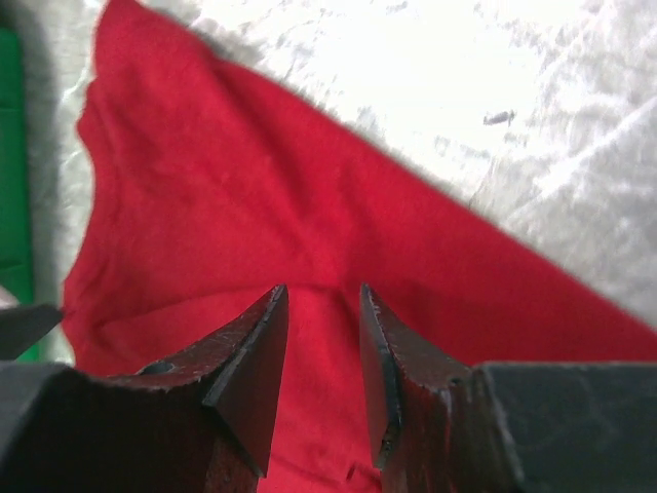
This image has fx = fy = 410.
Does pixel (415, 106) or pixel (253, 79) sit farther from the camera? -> pixel (253, 79)
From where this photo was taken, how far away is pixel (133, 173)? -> around 22.4 cm
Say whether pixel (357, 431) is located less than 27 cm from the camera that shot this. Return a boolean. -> true
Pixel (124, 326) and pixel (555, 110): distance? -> around 26.8 cm
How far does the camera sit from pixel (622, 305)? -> around 13.2 cm
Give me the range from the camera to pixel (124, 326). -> around 26.4 cm
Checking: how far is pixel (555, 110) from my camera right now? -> around 13.0 cm
